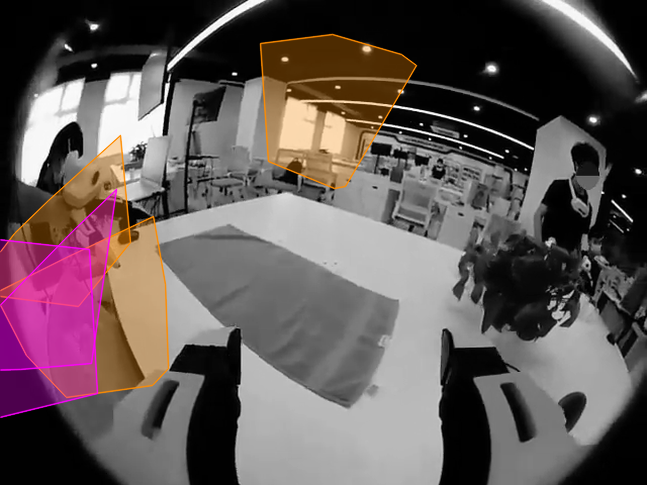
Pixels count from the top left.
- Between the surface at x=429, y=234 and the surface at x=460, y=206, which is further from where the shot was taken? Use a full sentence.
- Of the surface at x=460, y=206 and the surface at x=429, y=234, the more remote from the camera is the surface at x=429, y=234.
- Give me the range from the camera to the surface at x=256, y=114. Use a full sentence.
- By my estimate, the surface at x=256, y=114 is 3.71 m from the camera.
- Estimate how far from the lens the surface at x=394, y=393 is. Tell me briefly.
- The scene depth at the surface at x=394, y=393 is 0.30 m.
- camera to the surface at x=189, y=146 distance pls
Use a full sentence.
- The distance from the camera to the surface at x=189, y=146 comes out to 1.59 m.
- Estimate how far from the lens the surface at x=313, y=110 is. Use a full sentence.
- The camera sees the surface at x=313, y=110 at a depth of 5.61 m.
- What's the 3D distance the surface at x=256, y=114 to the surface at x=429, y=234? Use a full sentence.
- The real-world distance between the surface at x=256, y=114 and the surface at x=429, y=234 is approximately 3.97 m.
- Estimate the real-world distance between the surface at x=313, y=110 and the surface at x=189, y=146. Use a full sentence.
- The segment joining the surface at x=313, y=110 and the surface at x=189, y=146 has a length of 5.02 m.
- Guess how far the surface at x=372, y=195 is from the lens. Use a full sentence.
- The distance between the lens and the surface at x=372, y=195 is 2.82 m.
